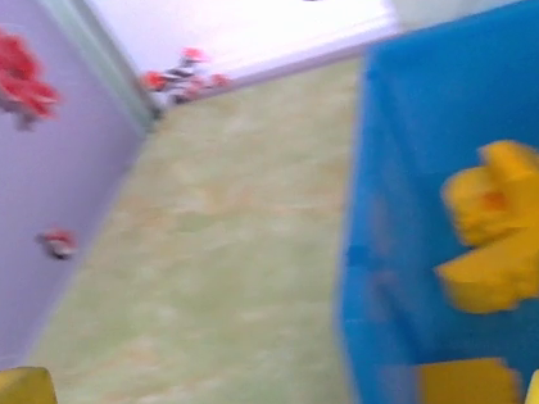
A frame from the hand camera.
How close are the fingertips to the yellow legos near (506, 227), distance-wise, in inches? 9
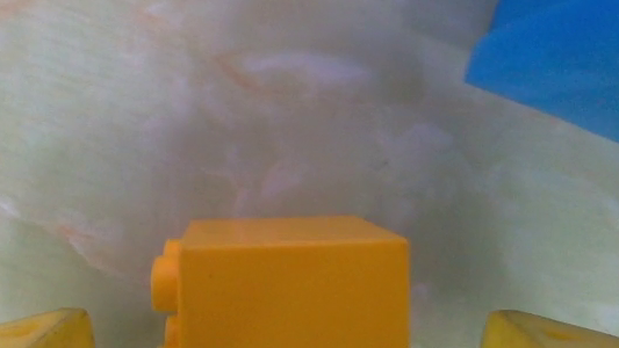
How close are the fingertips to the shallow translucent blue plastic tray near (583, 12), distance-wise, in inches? 3
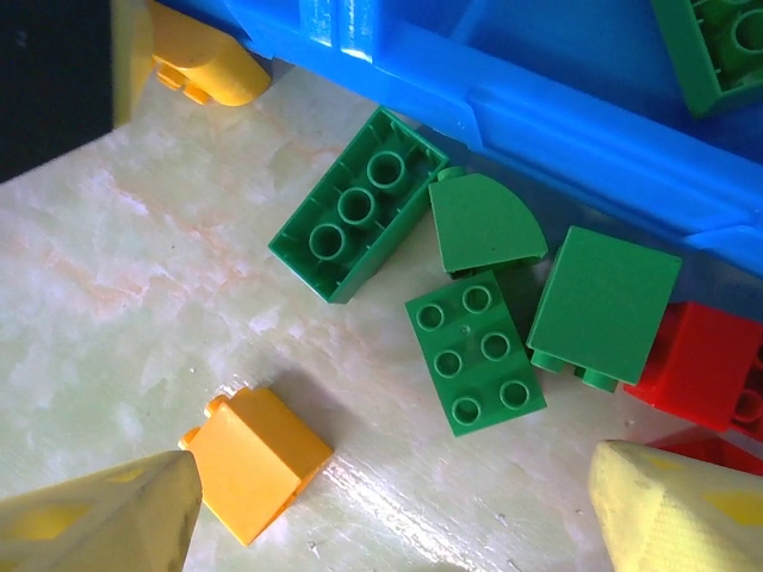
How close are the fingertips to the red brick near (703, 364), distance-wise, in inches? 4
